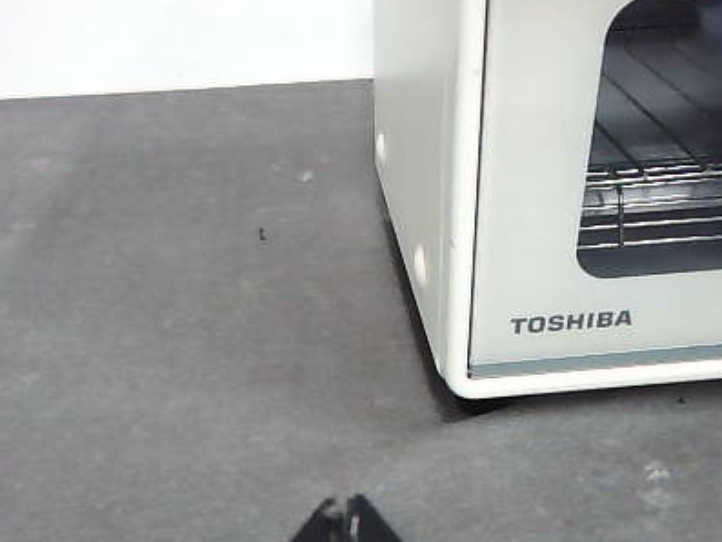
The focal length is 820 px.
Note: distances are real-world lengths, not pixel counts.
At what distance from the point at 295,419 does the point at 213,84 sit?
43.0 cm

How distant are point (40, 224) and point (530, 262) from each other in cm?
31.9

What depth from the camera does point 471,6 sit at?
227 mm

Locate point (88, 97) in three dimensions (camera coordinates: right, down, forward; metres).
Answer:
(-0.221, -0.140, 0.678)

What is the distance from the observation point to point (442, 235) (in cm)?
27.0

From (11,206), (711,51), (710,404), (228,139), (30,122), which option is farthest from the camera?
(30,122)

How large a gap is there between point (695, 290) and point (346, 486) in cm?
13.6

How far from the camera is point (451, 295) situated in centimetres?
27.3

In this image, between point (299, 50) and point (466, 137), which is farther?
point (299, 50)

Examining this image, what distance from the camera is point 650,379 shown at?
295 mm

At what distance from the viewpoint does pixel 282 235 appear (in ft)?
1.50

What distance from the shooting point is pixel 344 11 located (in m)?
0.67

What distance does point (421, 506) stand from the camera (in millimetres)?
278

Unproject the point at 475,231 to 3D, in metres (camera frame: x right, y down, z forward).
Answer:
(0.036, -0.012, 0.261)

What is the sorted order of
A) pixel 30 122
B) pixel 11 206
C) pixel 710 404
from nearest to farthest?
pixel 710 404 → pixel 11 206 → pixel 30 122

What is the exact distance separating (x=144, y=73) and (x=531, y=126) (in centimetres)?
49.8

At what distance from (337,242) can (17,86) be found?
1.205 feet

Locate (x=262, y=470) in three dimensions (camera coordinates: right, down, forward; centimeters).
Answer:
(-3.6, 7.3, 29.6)

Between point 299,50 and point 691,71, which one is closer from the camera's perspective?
point 691,71

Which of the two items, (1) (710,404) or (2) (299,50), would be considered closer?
(1) (710,404)

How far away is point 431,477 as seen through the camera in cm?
28.9

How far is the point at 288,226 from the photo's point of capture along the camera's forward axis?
0.47 meters

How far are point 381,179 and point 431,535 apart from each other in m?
0.22
